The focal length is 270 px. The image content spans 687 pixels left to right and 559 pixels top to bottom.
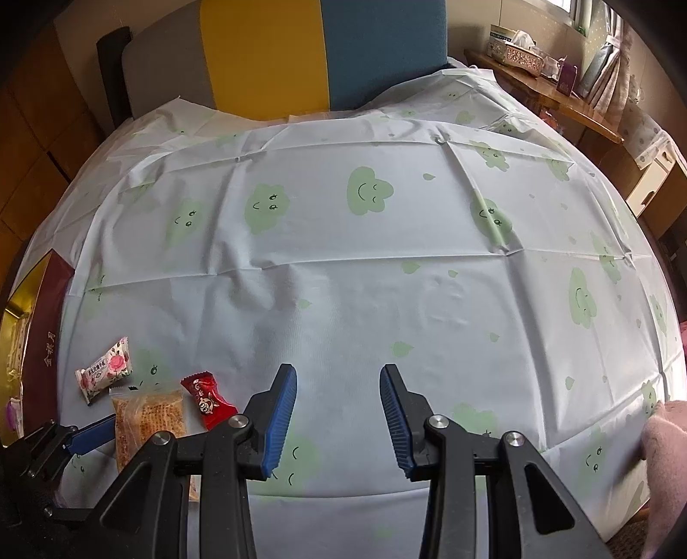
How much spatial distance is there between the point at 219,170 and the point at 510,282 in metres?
0.33

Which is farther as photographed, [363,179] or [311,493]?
[363,179]

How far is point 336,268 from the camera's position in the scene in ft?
0.66

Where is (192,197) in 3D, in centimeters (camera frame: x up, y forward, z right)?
(9.6, 25.6, -16.9)

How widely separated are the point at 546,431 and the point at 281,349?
205mm

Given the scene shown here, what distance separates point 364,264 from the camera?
20.3cm

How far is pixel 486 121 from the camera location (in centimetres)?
41.0

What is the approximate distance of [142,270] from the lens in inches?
8.25

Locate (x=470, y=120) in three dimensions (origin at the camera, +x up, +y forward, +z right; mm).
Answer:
(344, 444, 269)

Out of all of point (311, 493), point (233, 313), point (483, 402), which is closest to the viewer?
point (311, 493)

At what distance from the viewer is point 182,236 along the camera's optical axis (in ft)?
0.75

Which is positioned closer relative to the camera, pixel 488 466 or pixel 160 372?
pixel 488 466

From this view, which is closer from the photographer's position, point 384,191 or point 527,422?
point 527,422

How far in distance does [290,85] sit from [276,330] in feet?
2.62

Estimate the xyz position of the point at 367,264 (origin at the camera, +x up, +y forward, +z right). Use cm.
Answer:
(1.2, 20.3, 1.9)

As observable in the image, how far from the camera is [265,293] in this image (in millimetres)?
193

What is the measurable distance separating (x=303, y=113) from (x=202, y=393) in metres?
0.84

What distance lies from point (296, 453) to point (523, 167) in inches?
15.47

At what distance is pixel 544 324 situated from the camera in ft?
0.55

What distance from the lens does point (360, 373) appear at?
0.16 metres

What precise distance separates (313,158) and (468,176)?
0.17 metres

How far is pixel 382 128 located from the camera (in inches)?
11.94

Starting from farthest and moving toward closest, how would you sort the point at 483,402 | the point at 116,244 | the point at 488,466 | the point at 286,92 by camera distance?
the point at 286,92, the point at 116,244, the point at 483,402, the point at 488,466
